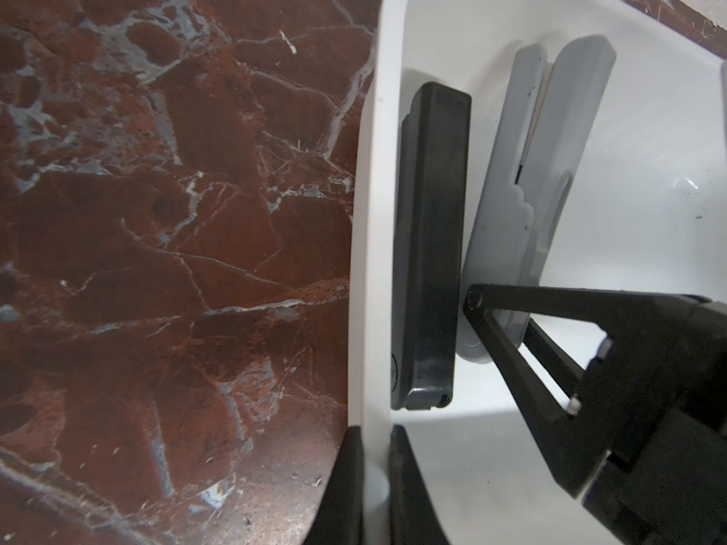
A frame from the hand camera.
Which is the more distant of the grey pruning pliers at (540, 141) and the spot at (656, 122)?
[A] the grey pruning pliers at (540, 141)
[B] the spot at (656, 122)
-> [B]
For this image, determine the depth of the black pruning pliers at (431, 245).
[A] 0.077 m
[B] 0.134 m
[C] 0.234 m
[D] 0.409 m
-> [B]
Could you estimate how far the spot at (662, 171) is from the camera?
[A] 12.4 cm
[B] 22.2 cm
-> [B]
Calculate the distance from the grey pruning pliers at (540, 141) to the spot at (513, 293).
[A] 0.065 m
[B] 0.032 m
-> [A]
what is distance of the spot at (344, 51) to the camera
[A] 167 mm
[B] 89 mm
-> [A]
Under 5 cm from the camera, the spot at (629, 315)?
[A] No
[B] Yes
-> [A]
